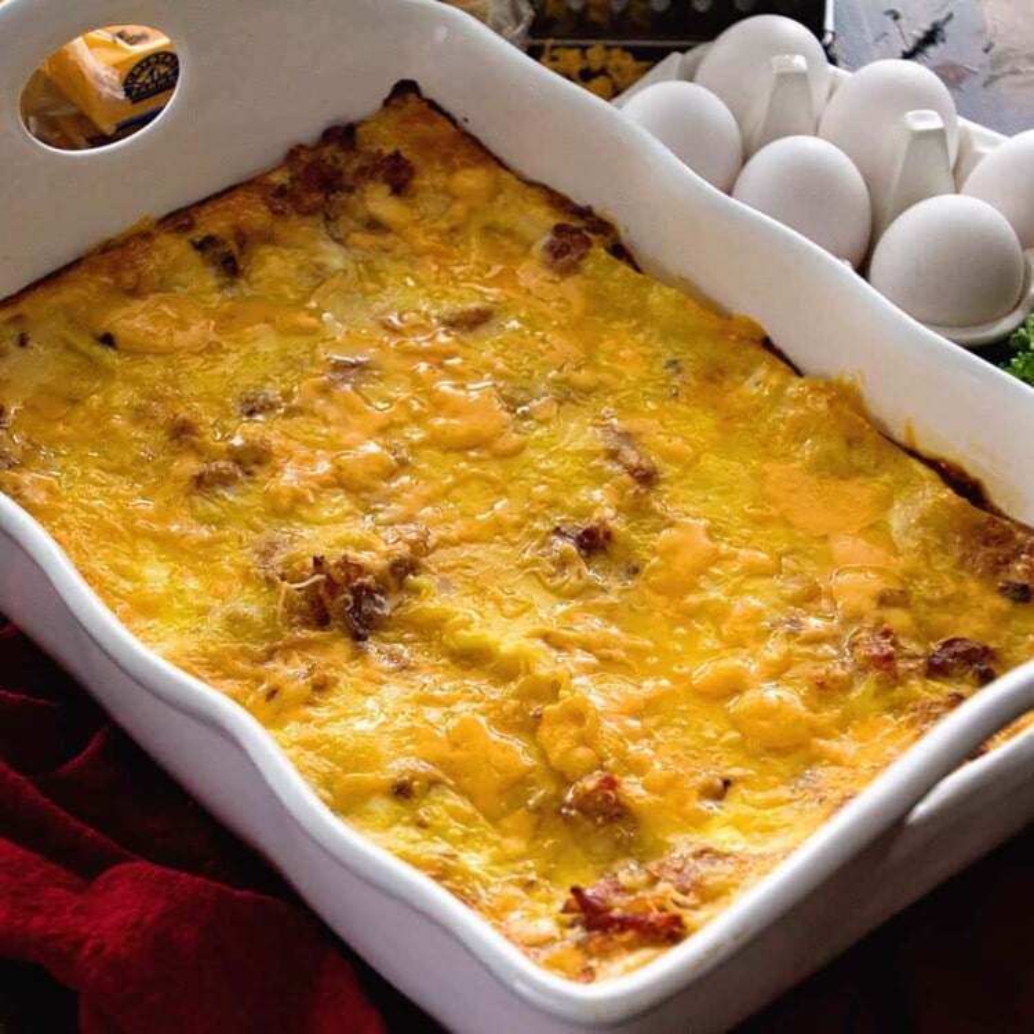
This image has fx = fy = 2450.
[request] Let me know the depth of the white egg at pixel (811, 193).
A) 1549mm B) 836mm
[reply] B
